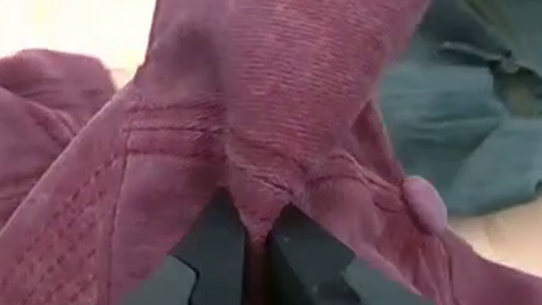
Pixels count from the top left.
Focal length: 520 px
Question: Camera distance of the spot at (275, 159)?
Answer: I'd estimate 9.9 cm.

Question: Camera distance of the spot at (459, 227)?
Answer: I'd estimate 37.0 cm.

Question: Camera distance of the spot at (505, 233)?
Answer: I'd estimate 37.3 cm.

Question: Camera distance of the spot at (58, 249)?
Answer: I'd estimate 11.2 cm.

Question: Camera distance of the spot at (237, 145)?
Answer: I'd estimate 10.1 cm.

Question: Camera distance of the spot at (435, 55)?
Answer: I'd estimate 41.0 cm.

Question: If I drew a straight line from the spot at (459, 227) to the spot at (435, 55), how long would it be?
Answer: The distance is about 13.0 cm.

